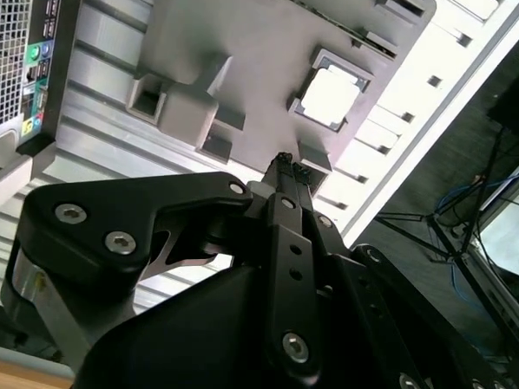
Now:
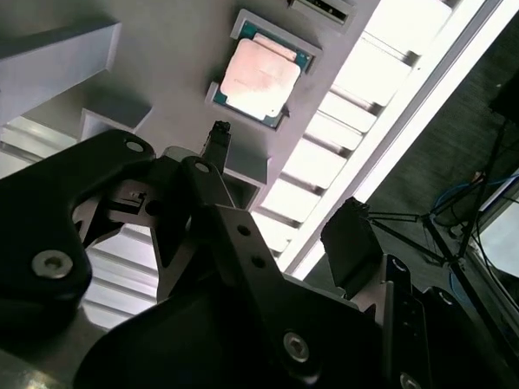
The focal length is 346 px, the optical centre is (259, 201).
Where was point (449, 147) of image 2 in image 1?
[451, 152]
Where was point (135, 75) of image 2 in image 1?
[237, 93]
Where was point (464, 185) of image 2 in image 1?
[465, 188]
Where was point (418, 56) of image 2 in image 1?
[440, 80]
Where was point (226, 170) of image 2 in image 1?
[304, 161]
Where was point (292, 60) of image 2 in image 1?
[354, 83]
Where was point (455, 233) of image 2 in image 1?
[457, 233]
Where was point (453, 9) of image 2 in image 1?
[465, 46]
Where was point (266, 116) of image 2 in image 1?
[332, 123]
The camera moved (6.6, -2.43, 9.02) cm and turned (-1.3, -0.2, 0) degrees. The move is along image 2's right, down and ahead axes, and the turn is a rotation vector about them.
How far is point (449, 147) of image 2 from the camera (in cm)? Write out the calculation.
Match in image 1: (451, 152)
Lens distortion: small
Corrected for the turn = (451, 152) rotated by (1.3, 0.2, 0) degrees = (453, 144)
Disparity in x = 453 - 449 = 4 px, too small to triangulate
Depth by eye: about 116.6 cm
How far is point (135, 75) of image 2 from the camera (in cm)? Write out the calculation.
Match in image 1: (237, 93)
Lens distortion: small
Corrected for the turn = (237, 93) rotated by (1.3, 0.2, 0) degrees = (238, 84)
Disparity in x = 238 - 135 = 103 px
Pixels from centre = 238 - 259 = -21 px
Depth = (focal length * move right - pixels from centre * move ahead) / disparity = (346 * 6.6 - (-21) * 9.02) / 103 = (2283.6 - (-189.42)) / 103 = 2473.02 / 103 = 24.0 cm
